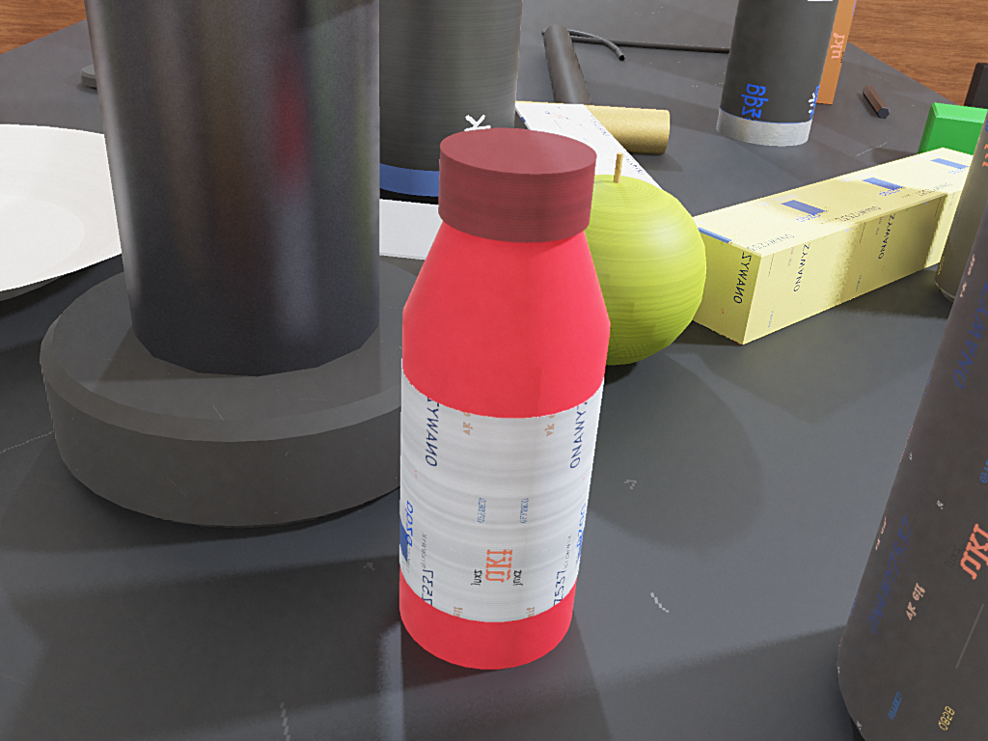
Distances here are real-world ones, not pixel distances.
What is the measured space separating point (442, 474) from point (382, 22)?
12.55 inches

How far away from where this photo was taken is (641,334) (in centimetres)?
31.6

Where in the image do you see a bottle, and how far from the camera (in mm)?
(500, 399), 179 mm

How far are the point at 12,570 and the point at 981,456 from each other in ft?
0.72

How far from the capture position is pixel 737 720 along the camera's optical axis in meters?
0.21

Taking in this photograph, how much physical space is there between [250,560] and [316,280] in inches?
2.98

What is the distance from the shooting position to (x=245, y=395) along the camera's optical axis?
0.25 meters

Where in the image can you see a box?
(825, 242)

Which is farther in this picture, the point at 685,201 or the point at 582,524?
the point at 685,201

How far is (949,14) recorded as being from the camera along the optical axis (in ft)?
12.50

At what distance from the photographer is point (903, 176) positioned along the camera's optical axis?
0.45 m

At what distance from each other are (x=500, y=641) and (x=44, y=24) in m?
4.49

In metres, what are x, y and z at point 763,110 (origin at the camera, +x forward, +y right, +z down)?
(0.619, 0.179, -0.173)

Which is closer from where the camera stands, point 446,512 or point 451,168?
point 451,168

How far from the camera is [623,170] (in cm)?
43.8

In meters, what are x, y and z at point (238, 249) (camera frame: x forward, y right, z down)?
(0.238, -0.065, -0.031)

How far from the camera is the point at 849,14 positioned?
2.337 feet

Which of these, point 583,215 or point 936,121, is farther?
point 936,121

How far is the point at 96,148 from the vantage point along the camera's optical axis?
0.47 meters
